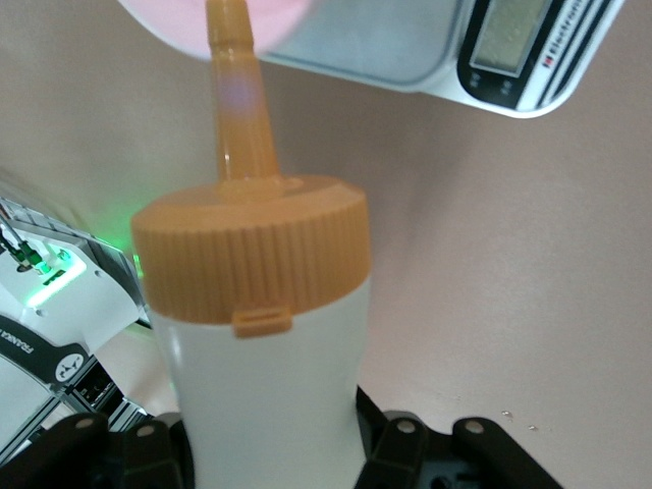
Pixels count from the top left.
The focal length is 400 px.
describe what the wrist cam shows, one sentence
A black gripper holds a white squeeze bottle with an orange nozzle cap over a beige surface, with a digital scale carrying something round and pink at the top and part of a white machine with a green light at the left.

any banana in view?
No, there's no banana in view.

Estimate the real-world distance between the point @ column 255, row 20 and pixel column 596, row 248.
Looks like 23.2cm.

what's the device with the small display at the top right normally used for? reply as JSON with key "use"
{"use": "weighing things"}

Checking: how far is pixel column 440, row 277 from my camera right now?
Looks like 30.4cm.

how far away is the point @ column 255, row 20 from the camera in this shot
I'd say 19.3cm.

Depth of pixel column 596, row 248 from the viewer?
About 23.6cm from the camera.

